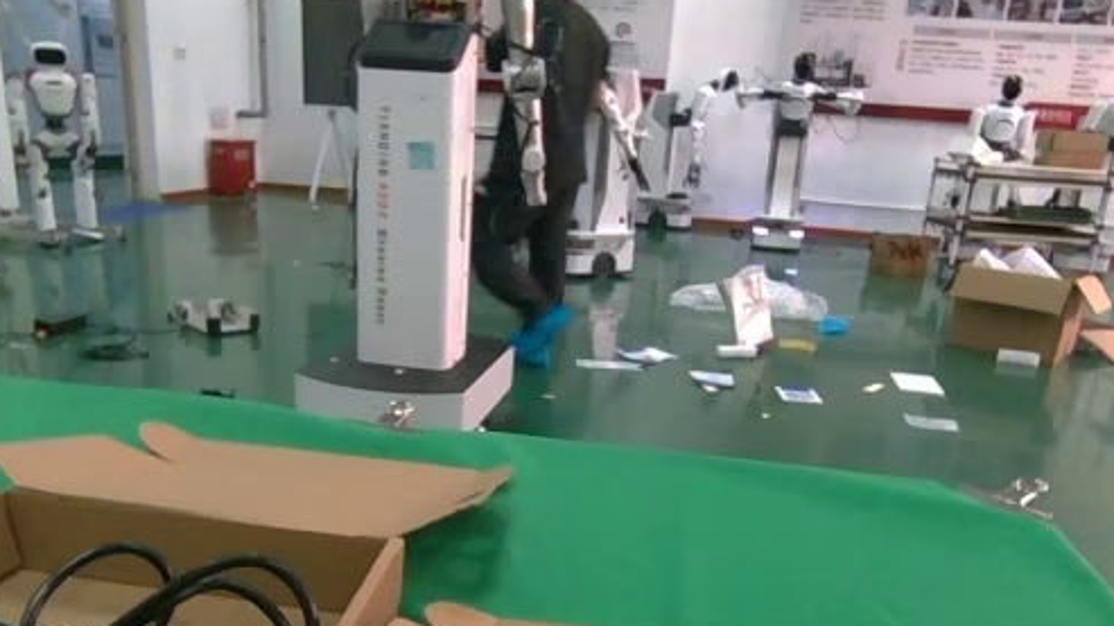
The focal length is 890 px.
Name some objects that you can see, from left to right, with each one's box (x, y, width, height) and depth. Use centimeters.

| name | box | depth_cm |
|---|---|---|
| white humanoid robot | [7, 43, 95, 199] | 534.0 |
| red box | [208, 138, 47, 59] | 667.5 |
| white mobile robot | [567, 68, 82, 210] | 543.8 |
| white humanoid robot | [642, 70, 99, 161] | 663.8 |
| clear plastic bag | [669, 280, 160, 43] | 498.0 |
| white humanoid robot | [737, 52, 126, 201] | 657.7 |
| white humanoid robot | [947, 75, 90, 135] | 588.4 |
| open brown cardboard box | [1035, 131, 74, 38] | 566.3 |

